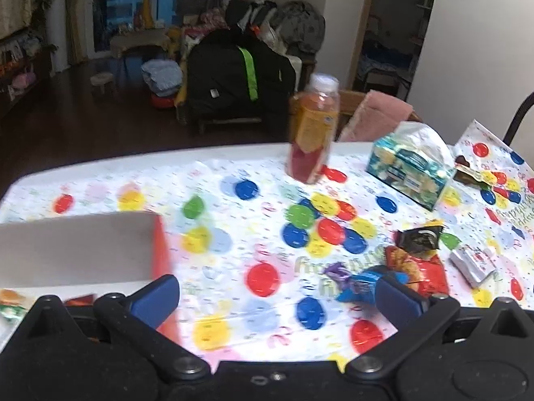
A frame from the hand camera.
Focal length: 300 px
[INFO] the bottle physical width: 3 inches
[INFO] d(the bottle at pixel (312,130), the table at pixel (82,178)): 16 inches
